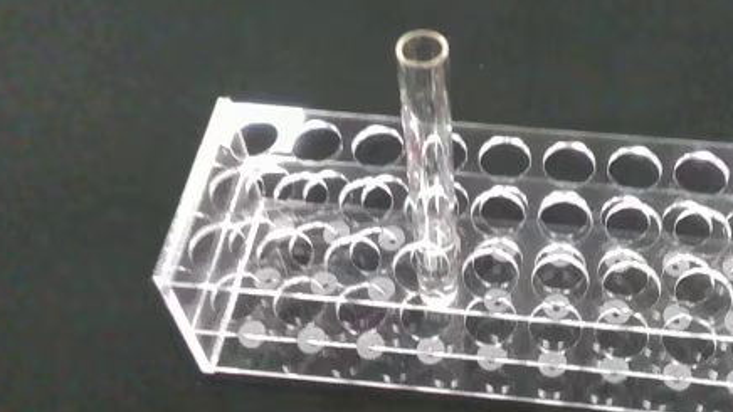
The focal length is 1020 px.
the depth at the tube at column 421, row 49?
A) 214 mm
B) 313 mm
B
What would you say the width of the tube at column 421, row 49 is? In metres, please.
0.015 m
